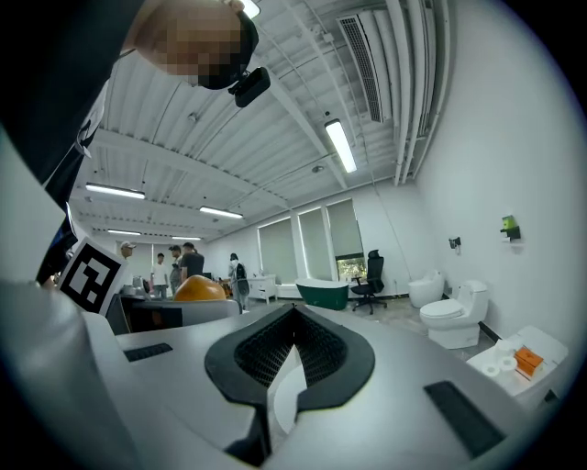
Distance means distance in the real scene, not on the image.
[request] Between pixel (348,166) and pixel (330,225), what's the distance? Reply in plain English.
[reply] 1.75 metres
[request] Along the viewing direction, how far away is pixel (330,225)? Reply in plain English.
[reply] 3.59 metres or so.
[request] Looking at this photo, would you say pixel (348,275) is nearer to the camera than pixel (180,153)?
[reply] No.
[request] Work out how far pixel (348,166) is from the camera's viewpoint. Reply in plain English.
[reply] Approximately 2.08 metres.
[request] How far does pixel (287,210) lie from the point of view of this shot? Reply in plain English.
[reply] The camera is 4.30 metres from pixel (287,210).
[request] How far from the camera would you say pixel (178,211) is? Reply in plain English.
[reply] 3.08 metres from the camera.
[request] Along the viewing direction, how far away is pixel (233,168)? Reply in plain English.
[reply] That's 2.21 metres.
